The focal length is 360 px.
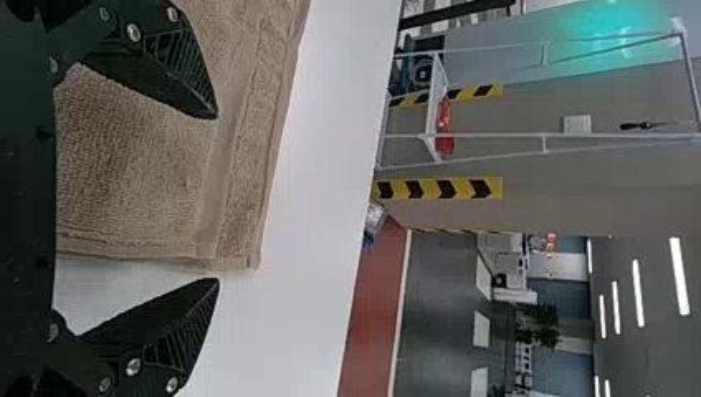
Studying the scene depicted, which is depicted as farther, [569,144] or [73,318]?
[569,144]

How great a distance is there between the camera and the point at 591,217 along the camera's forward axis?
80.37 inches

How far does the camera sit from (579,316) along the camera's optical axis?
37.951 ft

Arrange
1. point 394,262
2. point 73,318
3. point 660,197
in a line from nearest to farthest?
point 73,318 < point 660,197 < point 394,262

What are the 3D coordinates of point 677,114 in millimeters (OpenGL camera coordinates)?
(1506, 385, -1669)

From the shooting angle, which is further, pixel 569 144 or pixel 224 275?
pixel 569 144

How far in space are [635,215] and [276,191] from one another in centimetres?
226.7

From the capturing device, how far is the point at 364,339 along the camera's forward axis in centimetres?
224.0

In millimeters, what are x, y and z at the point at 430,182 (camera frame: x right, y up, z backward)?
(437, 83, -2101)

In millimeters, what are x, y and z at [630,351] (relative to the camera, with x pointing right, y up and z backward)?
(5669, -3188, -7334)

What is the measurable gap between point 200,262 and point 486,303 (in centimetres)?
782.3

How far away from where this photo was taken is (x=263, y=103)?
9.93 inches

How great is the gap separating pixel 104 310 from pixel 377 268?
233.9 centimetres

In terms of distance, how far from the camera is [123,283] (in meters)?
0.18

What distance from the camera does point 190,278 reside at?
21.1 cm

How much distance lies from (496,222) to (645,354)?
634.8cm

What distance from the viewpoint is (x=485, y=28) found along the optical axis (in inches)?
94.09

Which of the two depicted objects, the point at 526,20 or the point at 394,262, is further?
the point at 394,262

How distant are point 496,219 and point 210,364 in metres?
2.30

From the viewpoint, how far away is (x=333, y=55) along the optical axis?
0.35 m

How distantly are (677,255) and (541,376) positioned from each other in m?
8.41

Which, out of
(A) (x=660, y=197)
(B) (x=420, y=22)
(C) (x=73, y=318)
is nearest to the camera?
(C) (x=73, y=318)

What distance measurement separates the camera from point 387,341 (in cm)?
259.1
